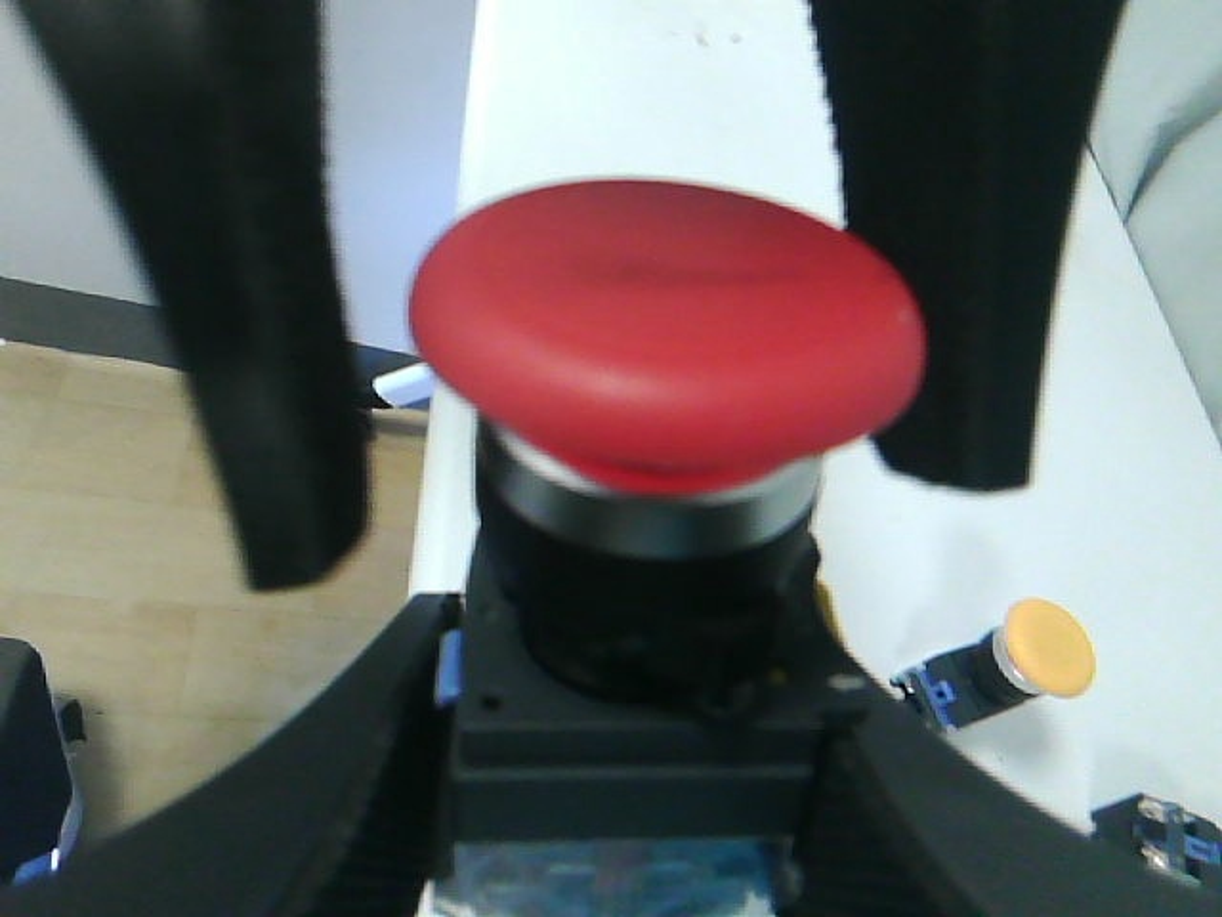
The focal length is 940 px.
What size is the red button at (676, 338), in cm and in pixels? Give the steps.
Physical size ≈ 3.5 cm
Edge pixels: (415, 338), (923, 338)
Size in pixels = 923 − 415 = 508 px
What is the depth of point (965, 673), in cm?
38.1
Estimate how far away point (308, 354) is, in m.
0.071
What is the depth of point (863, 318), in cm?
6.2
